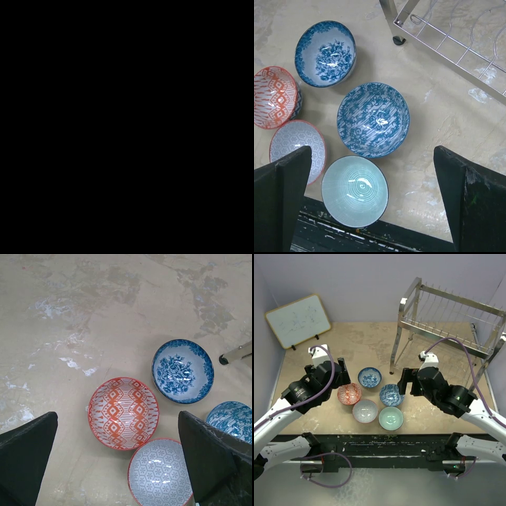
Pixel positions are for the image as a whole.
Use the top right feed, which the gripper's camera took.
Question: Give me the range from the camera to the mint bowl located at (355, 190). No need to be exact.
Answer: Depth: 14 inches.

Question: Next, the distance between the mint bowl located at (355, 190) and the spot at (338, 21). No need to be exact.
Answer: It's about 13 inches.

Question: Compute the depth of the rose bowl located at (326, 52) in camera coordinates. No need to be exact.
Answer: The depth is 16 inches.

